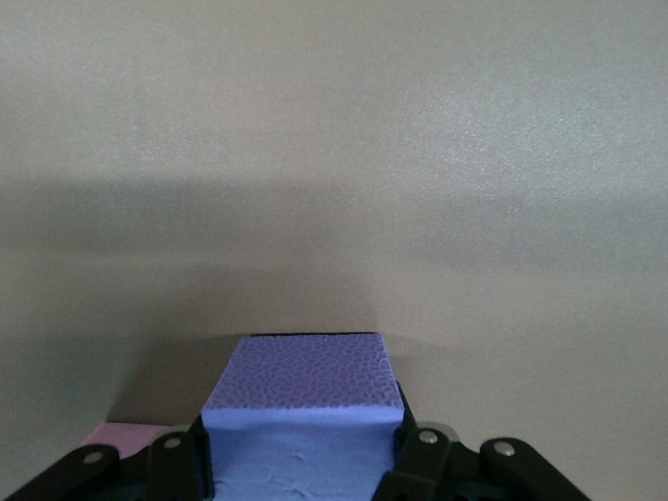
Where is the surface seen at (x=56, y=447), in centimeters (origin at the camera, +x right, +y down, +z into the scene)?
(-13.3, 9.3, 19.0)

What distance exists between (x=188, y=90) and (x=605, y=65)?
166 millimetres

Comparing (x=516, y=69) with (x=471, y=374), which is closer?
(x=516, y=69)

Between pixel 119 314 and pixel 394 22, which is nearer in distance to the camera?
pixel 394 22

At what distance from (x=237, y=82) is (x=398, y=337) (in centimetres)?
12.6

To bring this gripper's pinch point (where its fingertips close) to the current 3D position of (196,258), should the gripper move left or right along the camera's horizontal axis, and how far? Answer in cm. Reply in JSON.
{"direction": "left", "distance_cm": 4.9}

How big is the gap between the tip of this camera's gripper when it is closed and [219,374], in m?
0.046

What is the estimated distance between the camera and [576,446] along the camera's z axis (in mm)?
185

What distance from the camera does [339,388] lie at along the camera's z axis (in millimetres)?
127

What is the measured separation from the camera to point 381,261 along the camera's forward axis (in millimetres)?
172

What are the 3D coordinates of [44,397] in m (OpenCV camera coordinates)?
(-0.136, 0.068, 0.186)

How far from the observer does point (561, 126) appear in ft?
0.529

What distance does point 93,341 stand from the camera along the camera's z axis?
0.181 metres

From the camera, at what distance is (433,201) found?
0.167 m

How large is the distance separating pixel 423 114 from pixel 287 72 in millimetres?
57

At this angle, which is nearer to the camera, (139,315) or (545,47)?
(545,47)

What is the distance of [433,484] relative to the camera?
0.289ft

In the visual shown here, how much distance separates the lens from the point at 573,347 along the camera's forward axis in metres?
0.177

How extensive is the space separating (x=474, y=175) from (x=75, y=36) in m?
0.170

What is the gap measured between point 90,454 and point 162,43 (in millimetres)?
147

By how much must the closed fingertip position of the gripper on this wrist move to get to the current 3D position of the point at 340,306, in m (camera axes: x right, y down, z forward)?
(0.013, -0.036, 0.012)

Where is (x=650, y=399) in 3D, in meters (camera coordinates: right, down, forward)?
(0.142, 0.066, 0.181)

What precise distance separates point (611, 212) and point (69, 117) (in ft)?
0.747

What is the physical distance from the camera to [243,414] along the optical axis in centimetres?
11.6

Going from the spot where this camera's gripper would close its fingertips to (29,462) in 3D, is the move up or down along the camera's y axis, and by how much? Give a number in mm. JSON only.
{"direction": "down", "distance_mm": 41}
